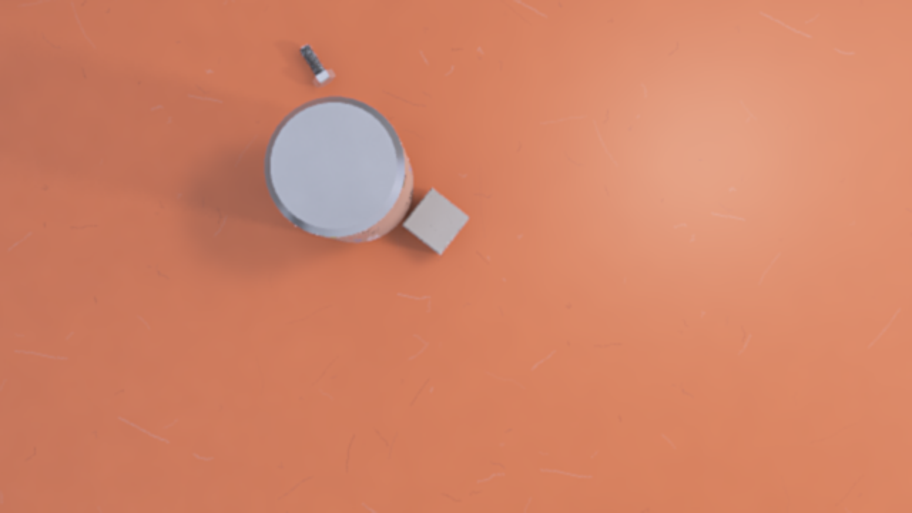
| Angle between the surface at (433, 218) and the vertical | 90 deg |
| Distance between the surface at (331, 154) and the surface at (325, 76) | 11.6 centimeters |
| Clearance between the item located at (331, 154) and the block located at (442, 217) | 0.4 centimeters |
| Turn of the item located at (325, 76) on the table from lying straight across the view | 57 deg |
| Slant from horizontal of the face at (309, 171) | 0 deg |
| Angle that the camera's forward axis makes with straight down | 1 deg |
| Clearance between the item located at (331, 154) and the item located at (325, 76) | 2.8 centimeters |
